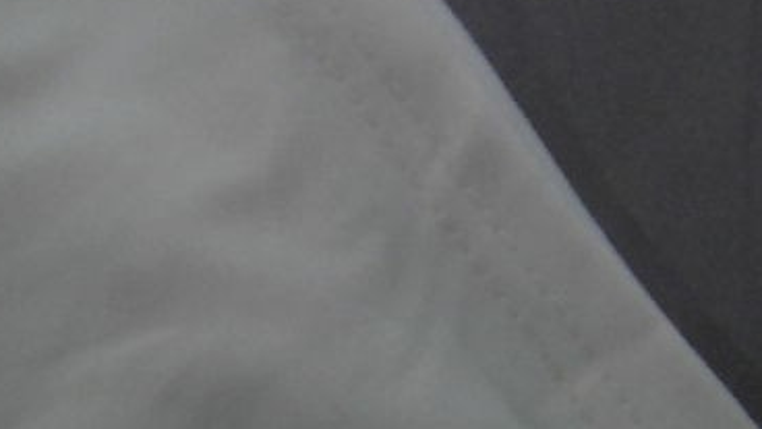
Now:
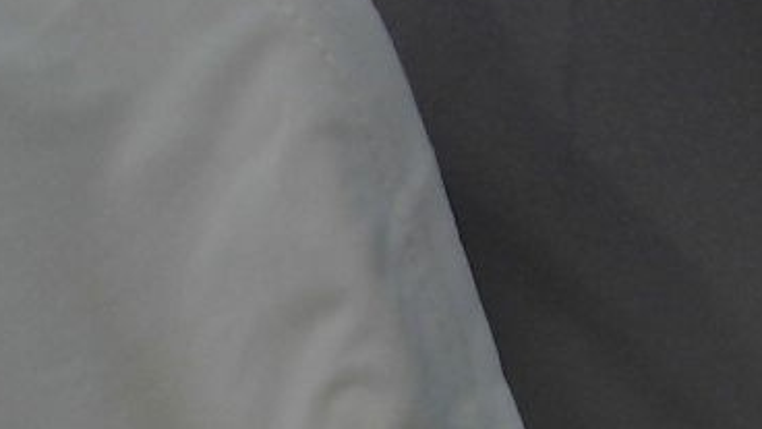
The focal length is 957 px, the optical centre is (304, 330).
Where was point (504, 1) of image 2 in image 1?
[644, 17]
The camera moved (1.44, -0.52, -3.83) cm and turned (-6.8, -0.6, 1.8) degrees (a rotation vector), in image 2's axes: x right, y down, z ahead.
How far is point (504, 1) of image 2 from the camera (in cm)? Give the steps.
Same point in image 1: (644, 17)
Lens distortion: small
Corrected for the turn = (644, 17) rotated by (6.8, 0.6, -1.8) degrees = (660, -127)
Shift in x = 660 - 504 = 156 px
Pixels from centre = 660 - 304 = 356 px
Depth = (focal length * move right - pixels from centre * move ahead) / shift = (957 * 1.44 - 356 * (-3.83)) / 156 = (1378.08 - (-1363.48)) / 156 = 2741.56 / 156 = 17.6 cm
